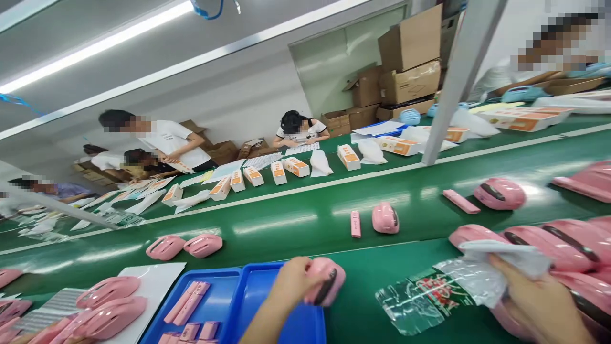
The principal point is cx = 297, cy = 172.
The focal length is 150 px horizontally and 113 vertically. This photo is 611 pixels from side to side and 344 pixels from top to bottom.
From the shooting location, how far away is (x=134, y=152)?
171.5 centimetres

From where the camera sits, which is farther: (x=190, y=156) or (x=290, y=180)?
(x=190, y=156)

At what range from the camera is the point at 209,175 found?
149.3 centimetres

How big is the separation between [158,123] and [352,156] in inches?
66.98

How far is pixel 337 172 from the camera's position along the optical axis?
3.018 ft

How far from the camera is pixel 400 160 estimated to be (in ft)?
2.774

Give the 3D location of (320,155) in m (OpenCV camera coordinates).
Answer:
(0.152, -0.150, 1.007)

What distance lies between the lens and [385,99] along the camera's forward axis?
2302 mm

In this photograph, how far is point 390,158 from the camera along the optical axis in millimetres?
869

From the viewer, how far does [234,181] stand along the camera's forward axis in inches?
40.73

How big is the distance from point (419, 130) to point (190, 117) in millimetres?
3986

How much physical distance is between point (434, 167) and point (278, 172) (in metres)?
0.864

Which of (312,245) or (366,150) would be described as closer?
(312,245)

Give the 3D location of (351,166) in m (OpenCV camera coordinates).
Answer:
(0.307, -0.048, 0.863)

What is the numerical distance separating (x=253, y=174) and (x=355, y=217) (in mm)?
730

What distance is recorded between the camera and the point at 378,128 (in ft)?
3.915

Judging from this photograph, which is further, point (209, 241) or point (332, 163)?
point (332, 163)

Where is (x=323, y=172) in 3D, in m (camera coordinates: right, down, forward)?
(0.153, 0.000, 0.904)

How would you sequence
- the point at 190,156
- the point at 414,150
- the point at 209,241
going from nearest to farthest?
the point at 209,241, the point at 414,150, the point at 190,156

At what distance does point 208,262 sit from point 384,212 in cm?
75.8

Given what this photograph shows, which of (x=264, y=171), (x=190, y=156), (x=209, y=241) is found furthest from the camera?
(x=190, y=156)

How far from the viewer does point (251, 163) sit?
1.356m

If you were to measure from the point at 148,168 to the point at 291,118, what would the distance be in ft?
6.796
